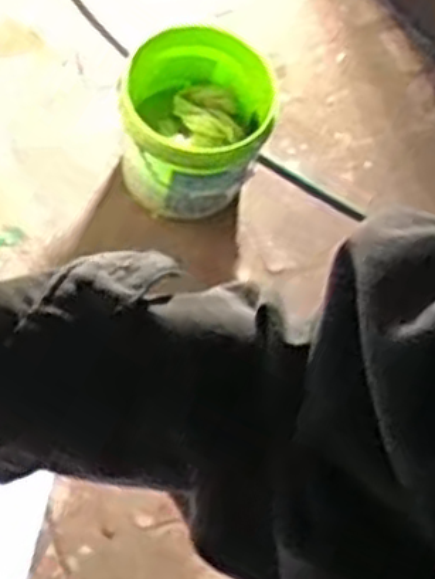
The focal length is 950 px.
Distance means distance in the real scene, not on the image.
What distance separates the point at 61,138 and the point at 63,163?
0.148 feet

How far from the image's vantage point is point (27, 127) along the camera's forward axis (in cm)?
157.2

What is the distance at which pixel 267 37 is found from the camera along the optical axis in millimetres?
1829

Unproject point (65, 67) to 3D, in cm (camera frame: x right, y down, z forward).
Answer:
(-26.4, -38.8, 162.5)

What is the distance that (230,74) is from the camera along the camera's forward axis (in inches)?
61.42

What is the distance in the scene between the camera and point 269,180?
165.5 centimetres

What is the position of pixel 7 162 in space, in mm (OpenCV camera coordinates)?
(-353, -214, 1570)

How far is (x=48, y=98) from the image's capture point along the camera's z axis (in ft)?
5.164

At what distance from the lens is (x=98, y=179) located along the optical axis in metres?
1.574

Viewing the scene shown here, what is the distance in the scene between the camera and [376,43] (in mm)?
1823

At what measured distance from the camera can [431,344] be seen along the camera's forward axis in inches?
12.67

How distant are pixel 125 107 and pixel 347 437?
106.7cm

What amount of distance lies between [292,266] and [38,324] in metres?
1.295

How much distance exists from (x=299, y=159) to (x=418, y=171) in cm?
27.0

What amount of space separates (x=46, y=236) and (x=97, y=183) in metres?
0.124

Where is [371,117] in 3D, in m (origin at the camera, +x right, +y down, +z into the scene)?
(0.296, -0.333, 1.843)

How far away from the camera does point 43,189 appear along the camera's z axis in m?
1.579

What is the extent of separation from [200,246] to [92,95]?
31.7 cm
